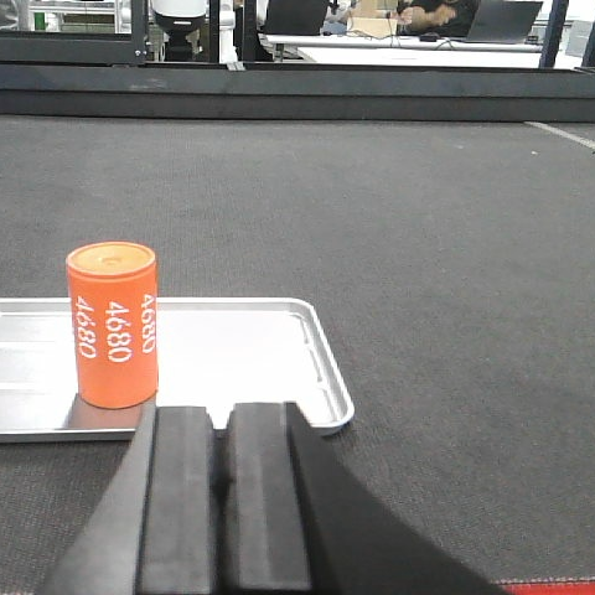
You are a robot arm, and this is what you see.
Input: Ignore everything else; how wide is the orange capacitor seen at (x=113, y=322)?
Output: The orange capacitor seen at (x=113, y=322): about 1.6 in.
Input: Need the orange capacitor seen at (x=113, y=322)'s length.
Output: Best guess, 3.5 in.
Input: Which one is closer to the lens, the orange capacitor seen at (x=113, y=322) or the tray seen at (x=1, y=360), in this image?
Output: That would be the orange capacitor.
